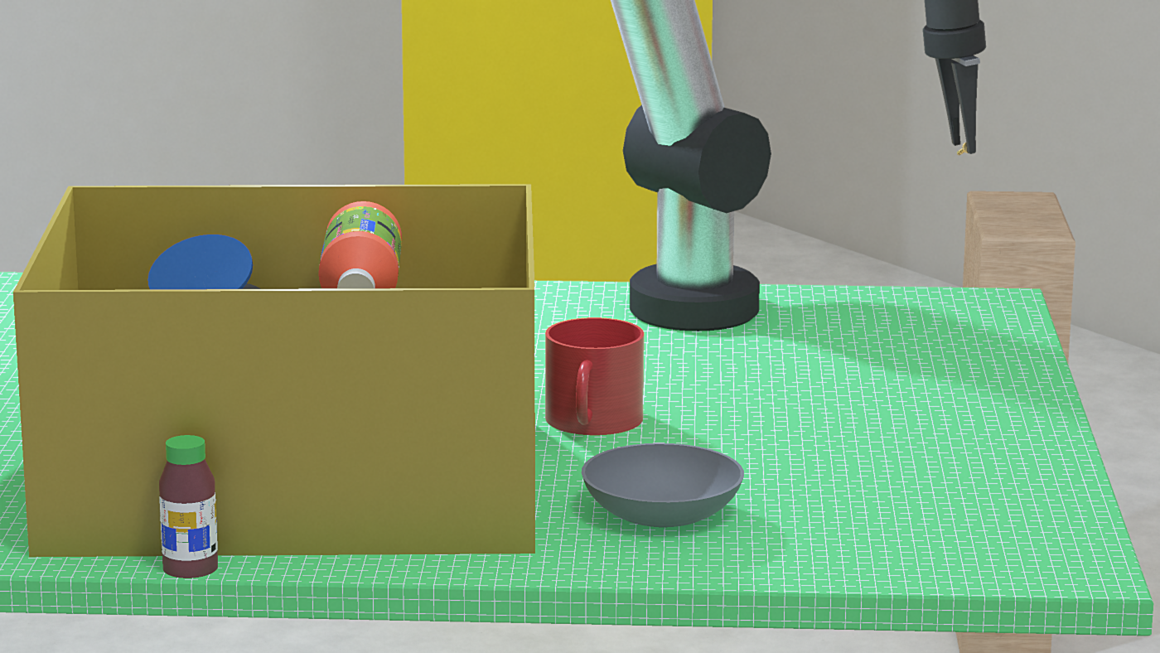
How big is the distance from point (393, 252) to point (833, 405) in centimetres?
47.1

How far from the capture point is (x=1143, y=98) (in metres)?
4.907

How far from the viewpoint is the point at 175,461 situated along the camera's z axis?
7.320ft

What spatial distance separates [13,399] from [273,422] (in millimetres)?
467

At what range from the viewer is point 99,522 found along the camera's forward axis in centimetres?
228.5

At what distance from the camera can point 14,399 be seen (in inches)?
103.92

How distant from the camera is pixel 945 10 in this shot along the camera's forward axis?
303.3 cm

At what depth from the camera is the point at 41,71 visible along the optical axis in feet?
15.923

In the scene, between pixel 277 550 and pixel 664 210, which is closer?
pixel 277 550

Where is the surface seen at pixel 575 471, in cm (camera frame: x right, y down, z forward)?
(-0.4, 12.4, 247.2)

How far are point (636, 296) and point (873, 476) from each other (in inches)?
18.21

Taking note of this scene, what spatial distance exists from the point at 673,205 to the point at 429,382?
0.626 meters

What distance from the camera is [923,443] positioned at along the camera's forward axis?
2539 mm

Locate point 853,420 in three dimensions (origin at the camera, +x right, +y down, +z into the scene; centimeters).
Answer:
(24.5, 8.4, 259.4)

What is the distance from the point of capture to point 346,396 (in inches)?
88.84

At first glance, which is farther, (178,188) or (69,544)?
(178,188)

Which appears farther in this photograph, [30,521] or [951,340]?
[951,340]

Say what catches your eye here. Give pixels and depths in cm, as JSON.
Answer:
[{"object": "bowl", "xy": [662, 482], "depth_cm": 242.2}]
